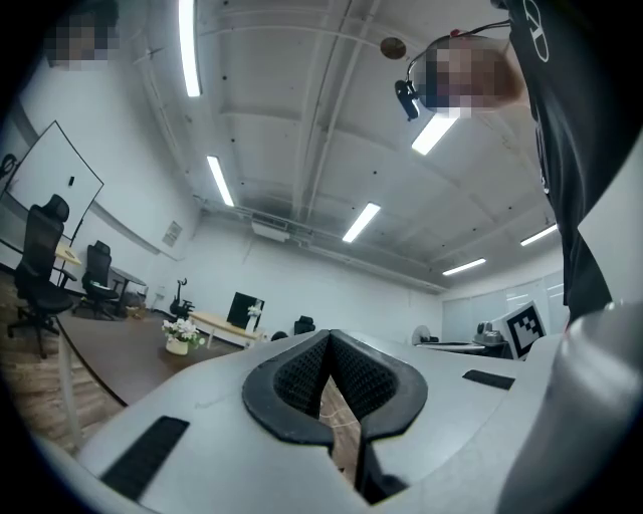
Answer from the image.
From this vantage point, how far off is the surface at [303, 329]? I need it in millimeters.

3287 millimeters

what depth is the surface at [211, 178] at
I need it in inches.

112.4 inches

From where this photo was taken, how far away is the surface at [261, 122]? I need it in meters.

1.846 meters

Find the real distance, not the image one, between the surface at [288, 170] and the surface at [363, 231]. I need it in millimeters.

2515 millimeters

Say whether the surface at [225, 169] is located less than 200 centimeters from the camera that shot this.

Nope

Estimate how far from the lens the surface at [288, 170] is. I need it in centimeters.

269.6 centimeters

